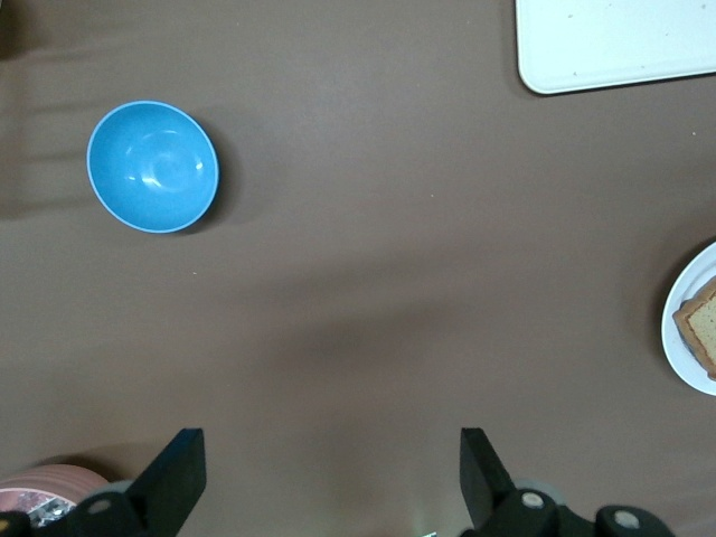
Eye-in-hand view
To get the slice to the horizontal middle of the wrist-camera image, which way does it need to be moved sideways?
left
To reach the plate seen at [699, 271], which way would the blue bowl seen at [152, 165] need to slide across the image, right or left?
right
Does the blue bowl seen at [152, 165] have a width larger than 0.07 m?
yes
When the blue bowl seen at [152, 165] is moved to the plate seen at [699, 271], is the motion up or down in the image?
down
